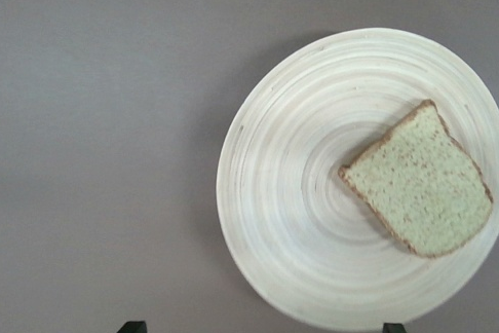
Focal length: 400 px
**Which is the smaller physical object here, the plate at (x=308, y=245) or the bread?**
the bread

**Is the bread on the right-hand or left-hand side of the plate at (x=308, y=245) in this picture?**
right

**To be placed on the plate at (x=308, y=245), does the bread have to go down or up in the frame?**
down

